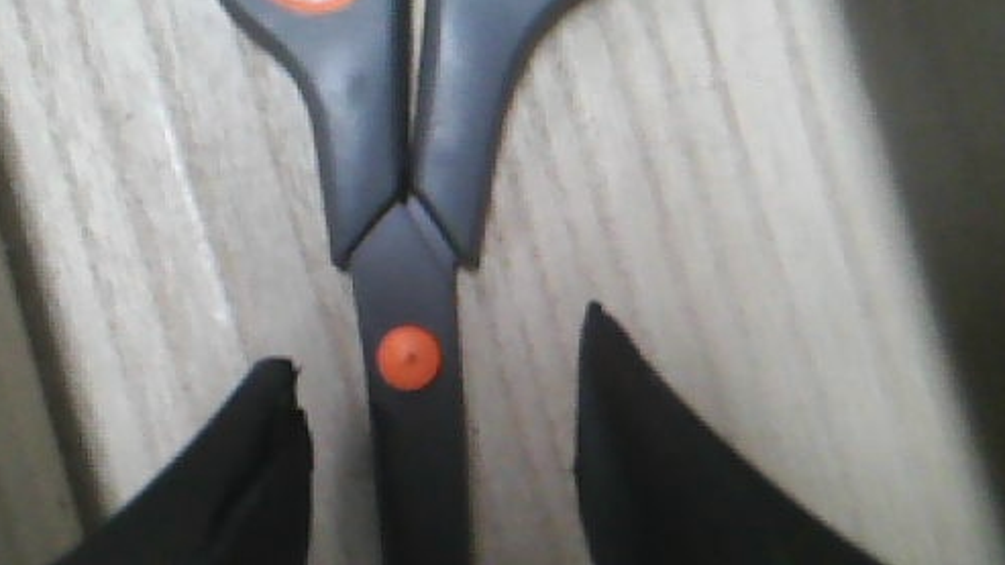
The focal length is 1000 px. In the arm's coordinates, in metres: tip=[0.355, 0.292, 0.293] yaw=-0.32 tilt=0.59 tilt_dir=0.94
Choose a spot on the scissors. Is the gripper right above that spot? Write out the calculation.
Scissors: at (406, 180)
Where the gripper would land: (401, 408)
Error right in the image ~ 0.002 m
Error up in the image ~ 0.035 m
Image right, in the arm's axes = (cos(yaw), sin(yaw)) = (cos(-0.32), sin(-0.32)) = (0.949, -0.315)
Image up, in the arm's axes = (-sin(yaw), cos(yaw)) = (0.315, 0.949)
Move = error right * image right + error up * image up = 0.002 * (0.949, -0.315) + 0.035 * (0.315, 0.949) = (0.013, 0.033) m
Target = tip + move = (0.355, 0.292) + (0.013, 0.033) = (0.368, 0.325) m
Length of the move = sqrt(0.013**2 + 0.033**2) = 0.035 m
Lined up (within 0.02 m)? 0.035 >= 0.02, so no
